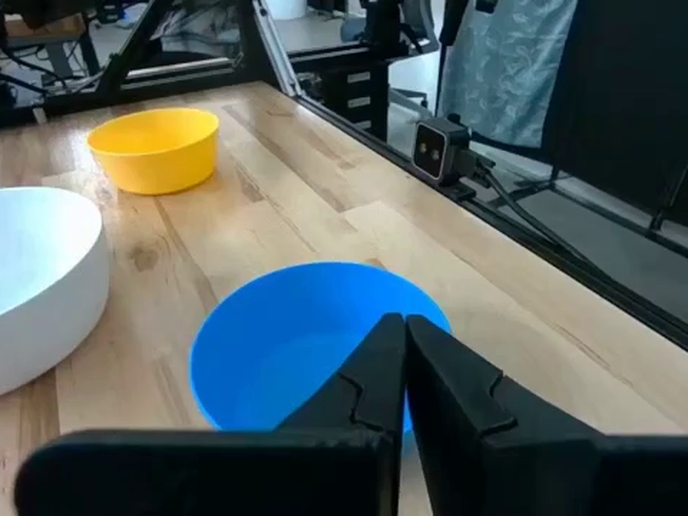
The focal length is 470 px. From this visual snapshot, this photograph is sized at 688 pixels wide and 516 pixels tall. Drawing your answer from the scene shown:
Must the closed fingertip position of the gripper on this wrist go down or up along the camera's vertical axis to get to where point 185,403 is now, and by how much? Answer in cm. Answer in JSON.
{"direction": "down", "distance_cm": 6.0}

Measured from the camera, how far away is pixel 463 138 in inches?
16.34

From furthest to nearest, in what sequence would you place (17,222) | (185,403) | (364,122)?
(364,122) > (17,222) > (185,403)

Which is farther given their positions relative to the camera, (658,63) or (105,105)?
(658,63)

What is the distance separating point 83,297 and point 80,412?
0.063 metres

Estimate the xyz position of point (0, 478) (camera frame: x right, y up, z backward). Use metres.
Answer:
(-0.165, -0.106, -0.226)

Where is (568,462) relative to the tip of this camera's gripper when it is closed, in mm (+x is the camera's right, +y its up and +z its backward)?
(5, 3, 70)

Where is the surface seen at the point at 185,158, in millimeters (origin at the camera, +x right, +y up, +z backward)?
(-145, 91, -432)

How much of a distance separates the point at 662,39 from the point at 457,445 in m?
1.867

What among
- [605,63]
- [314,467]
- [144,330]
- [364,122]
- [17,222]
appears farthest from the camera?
[605,63]

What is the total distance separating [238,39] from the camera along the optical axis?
0.749 metres

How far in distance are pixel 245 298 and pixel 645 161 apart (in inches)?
71.64

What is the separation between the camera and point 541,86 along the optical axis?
195.1 centimetres

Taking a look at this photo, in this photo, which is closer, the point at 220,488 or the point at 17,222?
the point at 220,488

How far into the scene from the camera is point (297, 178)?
18.49 inches

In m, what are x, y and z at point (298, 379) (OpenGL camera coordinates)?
(-0.025, -0.068, -0.262)

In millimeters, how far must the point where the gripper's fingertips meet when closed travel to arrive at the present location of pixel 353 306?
165

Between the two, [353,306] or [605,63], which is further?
[605,63]

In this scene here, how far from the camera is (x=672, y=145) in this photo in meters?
1.518

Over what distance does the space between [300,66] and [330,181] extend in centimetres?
40.2

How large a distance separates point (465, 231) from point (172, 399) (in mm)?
251

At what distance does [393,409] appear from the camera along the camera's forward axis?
0.208 feet

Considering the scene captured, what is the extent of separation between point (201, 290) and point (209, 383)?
0.396ft

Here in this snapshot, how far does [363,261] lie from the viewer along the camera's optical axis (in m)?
0.354

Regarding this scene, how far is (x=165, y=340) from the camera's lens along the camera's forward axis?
0.296m

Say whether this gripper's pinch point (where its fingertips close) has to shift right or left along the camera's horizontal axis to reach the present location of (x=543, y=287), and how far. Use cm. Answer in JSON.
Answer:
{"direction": "right", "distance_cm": 12.7}

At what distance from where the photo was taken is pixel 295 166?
49.2 centimetres
